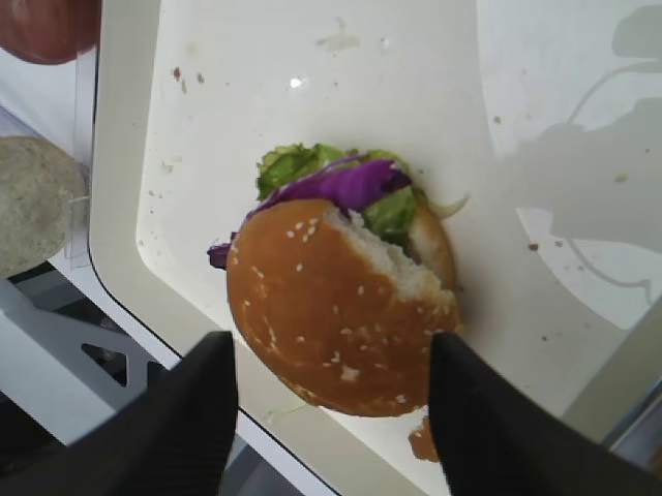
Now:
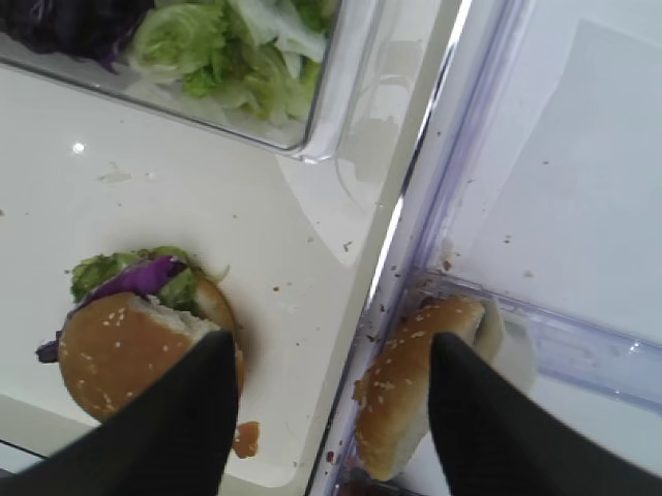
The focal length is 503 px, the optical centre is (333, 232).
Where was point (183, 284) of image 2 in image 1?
[399, 207]
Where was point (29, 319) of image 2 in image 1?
[210, 215]
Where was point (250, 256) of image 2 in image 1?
[505, 188]
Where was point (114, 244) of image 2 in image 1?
[320, 136]
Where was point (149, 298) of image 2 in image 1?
[351, 214]
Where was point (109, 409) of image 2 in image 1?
[272, 350]
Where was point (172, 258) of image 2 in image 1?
[393, 165]
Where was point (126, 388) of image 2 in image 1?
[299, 329]
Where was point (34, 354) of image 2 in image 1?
[207, 255]
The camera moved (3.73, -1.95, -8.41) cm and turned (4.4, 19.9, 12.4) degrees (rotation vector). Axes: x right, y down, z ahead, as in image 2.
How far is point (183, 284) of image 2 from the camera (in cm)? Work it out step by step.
Match in image 1: (399, 207)
Lens distortion: small
With the camera's turn undone = (399, 207) rotated by (-4.4, -19.9, -12.4) degrees = (221, 251)
Disparity in x = 221 − 183 = 38 px
Pixels from centre = 221 − 333 = -112 px
Depth = (focal length × move right − pixels from centre × move ahead) / disparity = (503 × 3.73 − (-112) × (-8.41)) / 38 = (1876.19 − 941.92) / 38 = 934.27 / 38 = 24.6 cm
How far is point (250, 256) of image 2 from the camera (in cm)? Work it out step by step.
Match in image 1: (505, 188)
Lens distortion: small
With the camera's turn undone = (505, 188) rotated by (-4.4, -19.9, -12.4) degrees = (316, 213)
Disparity in x = 316 − 250 = 66 px
Pixels from centre = 316 − 333 = -17 px
Depth = (focal length × move right − pixels from centre × move ahead) / disparity = (503 × 3.73 − (-17) × (-8.41)) / 66 = (1876.19 − 142.97) / 66 = 1733.22 / 66 = 26.3 cm
